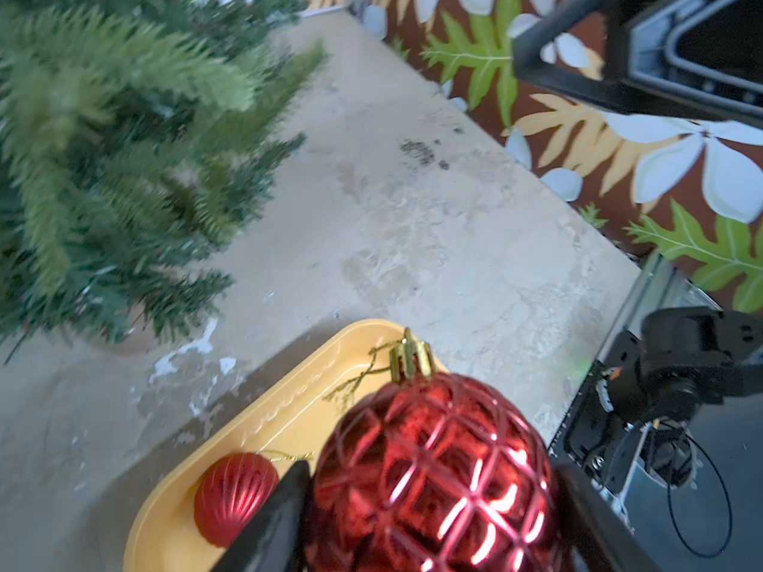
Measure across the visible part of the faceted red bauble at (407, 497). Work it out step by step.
Physical span ~ 4.5 cm
Endpoints: (312, 497), (553, 498)
Apparent span = sqrt((553 - 312)**2 + (498 - 497)**2) = 241 px
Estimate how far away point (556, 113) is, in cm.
69.3
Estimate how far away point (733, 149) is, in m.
0.56
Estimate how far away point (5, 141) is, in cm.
13.6
